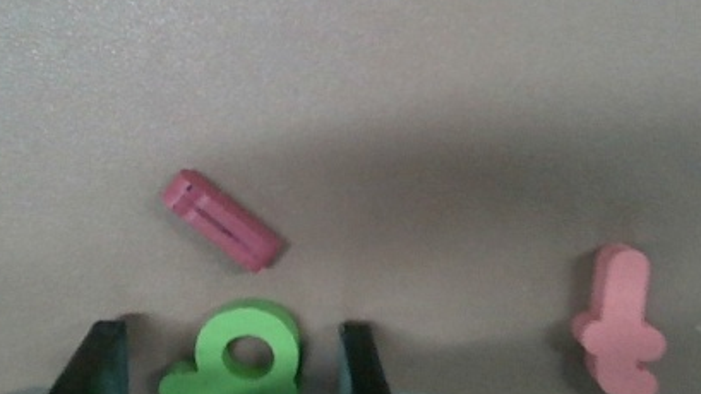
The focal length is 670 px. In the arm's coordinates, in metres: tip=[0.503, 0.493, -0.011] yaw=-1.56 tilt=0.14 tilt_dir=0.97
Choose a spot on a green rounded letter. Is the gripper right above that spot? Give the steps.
Green rounded letter: at (244, 360)
Where the gripper would land: (236, 358)
Error right in the picture: about 0.003 m
Error up in the picture: about 0.002 m
Picture right, in the arm's axes = (cos(yaw), sin(yaw)) = (cos(-1.56), sin(-1.56)) = (0.011, -1.000)
Picture up, in the arm's axes = (-sin(yaw), cos(yaw)) = (1.000, 0.011)
Move = error right * picture right + error up * picture up = 0.003 * (0.011, -1.000) + 0.002 * (1.000, 0.011) = (0.002, -0.003) m
New position = tip + move = (0.503, 0.493) + (0.002, -0.003) = (0.505, 0.490) m
Length of the move = sqrt(0.002^2 + (-0.003)^2) = 0.004 m
Lined up (within 0.02 m)? 0.004 < 0.02, so yes
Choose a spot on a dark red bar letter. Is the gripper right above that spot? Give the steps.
Dark red bar letter: at (221, 218)
Where the gripper would land: (236, 358)
Error right in the picture: about 0.000 m
Error up in the picture: about 0.038 m
Picture right, in the arm's axes = (cos(yaw), sin(yaw)) = (cos(-1.56), sin(-1.56)) = (0.011, -1.000)
Picture up, in the arm's axes = (-sin(yaw), cos(yaw)) = (1.000, 0.011)
Move = error right * picture right + error up * picture up = 0.000 * (0.011, -1.000) + 0.038 * (1.000, 0.011) = (0.038, 0.000) m
New position = tip + move = (0.503, 0.493) + (0.038, 0.000) = (0.541, 0.493) m
Length of the move = sqrt(0.038^2 + 0.000^2) = 0.038 m
Lined up (within 0.02 m)? 0.038 >= 0.02, so no
